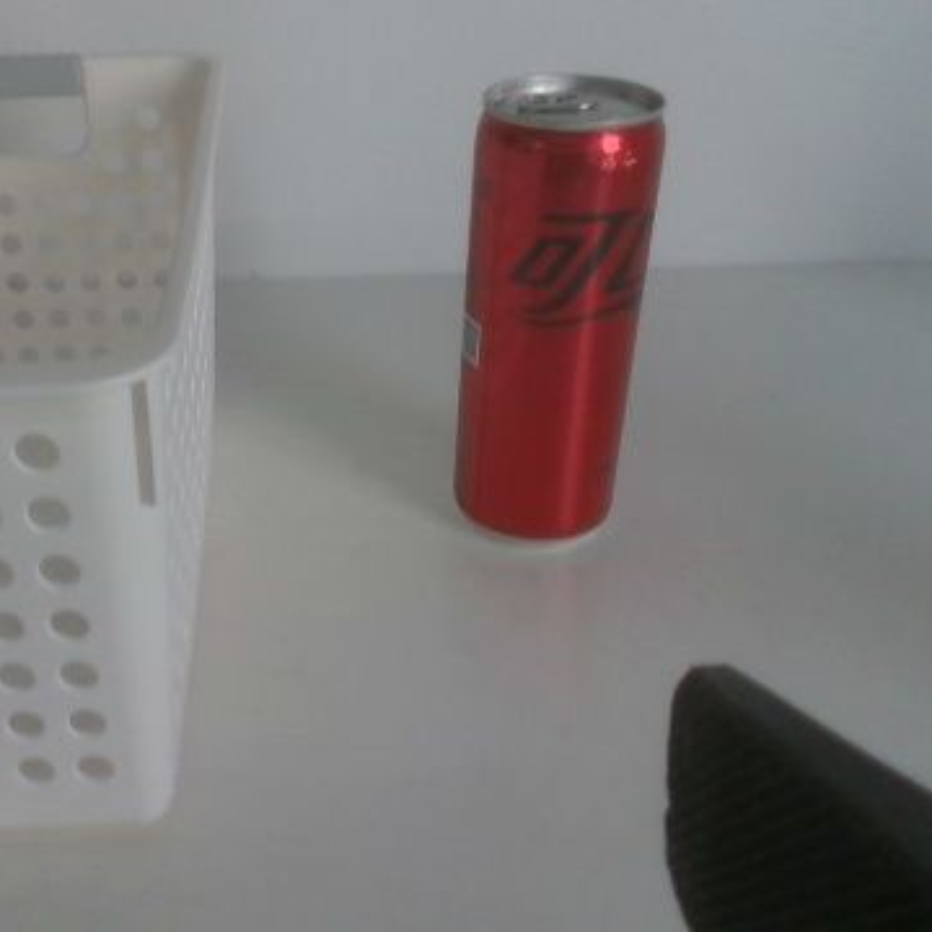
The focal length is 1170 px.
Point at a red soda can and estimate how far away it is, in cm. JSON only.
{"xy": [565, 177], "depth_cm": 32.7}
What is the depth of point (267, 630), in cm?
37.6
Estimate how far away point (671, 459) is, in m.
0.46
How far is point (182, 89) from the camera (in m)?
0.44
